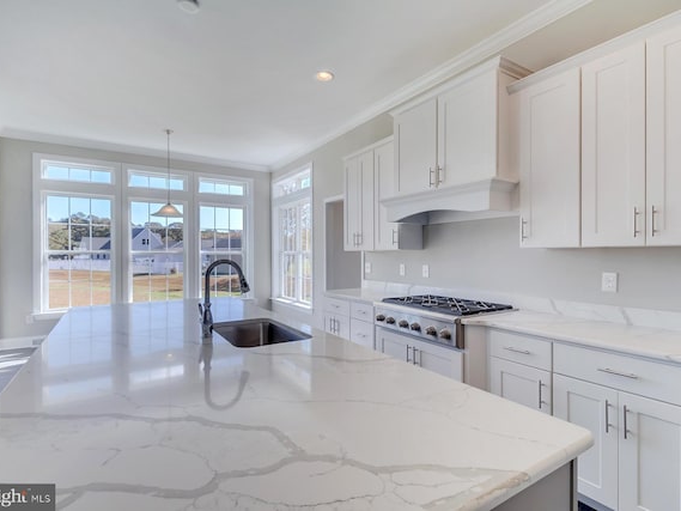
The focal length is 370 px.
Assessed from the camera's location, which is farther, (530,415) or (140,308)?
(140,308)

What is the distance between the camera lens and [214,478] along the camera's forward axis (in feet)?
2.15

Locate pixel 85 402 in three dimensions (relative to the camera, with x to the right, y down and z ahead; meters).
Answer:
(-0.67, 0.39, 1.01)

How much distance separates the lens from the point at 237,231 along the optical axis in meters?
6.65

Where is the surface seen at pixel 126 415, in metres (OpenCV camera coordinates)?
(-0.52, 0.39, 0.92)

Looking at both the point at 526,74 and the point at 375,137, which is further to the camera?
the point at 375,137

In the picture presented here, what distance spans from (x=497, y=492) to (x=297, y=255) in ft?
18.3

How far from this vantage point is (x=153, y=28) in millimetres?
2669

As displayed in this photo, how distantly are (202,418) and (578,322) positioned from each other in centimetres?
209

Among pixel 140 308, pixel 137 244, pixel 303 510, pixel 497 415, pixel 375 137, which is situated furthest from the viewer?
pixel 137 244

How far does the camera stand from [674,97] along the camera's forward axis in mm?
1641

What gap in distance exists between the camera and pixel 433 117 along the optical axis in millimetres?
2763

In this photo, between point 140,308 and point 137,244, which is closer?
point 140,308

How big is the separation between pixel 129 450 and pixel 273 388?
395 mm

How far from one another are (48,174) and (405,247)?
5192 mm

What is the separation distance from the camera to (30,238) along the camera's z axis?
5213 millimetres

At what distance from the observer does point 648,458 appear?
60.0 inches

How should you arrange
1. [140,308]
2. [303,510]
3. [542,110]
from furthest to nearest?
[140,308]
[542,110]
[303,510]

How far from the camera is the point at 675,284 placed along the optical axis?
1.84 meters

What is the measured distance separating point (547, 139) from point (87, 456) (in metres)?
2.49

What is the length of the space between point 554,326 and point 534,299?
21.1 inches

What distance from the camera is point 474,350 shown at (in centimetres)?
222

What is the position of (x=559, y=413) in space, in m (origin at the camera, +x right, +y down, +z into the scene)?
(1.11, 0.80, 1.83)
